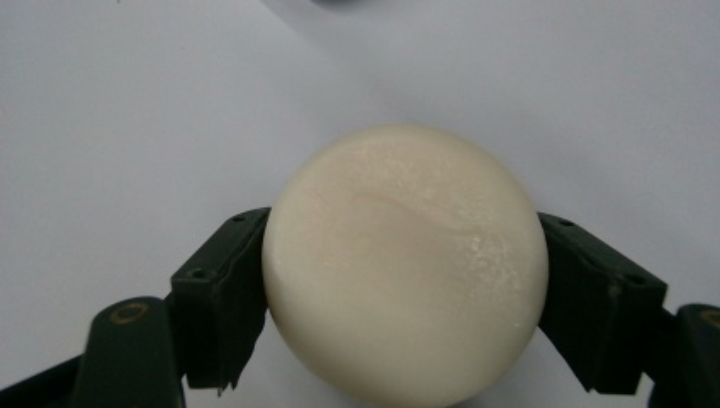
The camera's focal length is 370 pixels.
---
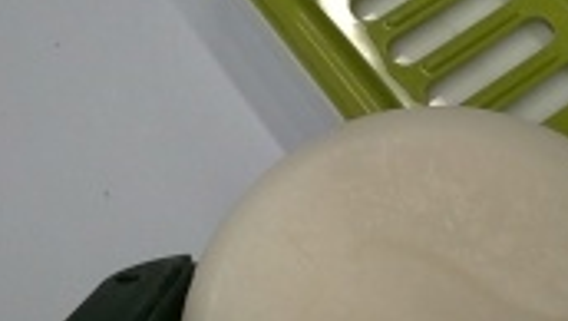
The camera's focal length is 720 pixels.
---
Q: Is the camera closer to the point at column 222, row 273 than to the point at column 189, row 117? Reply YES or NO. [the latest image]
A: YES
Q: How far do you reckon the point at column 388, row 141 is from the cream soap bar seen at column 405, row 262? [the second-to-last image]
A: around 2.6 cm
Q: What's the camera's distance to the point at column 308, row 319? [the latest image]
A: around 7.3 cm
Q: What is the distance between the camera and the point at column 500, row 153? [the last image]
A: around 7.8 cm
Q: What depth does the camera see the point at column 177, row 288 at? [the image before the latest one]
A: around 6.1 cm
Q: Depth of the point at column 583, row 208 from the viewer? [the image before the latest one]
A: around 13.4 cm
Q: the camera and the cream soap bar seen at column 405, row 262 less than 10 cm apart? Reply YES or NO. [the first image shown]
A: YES
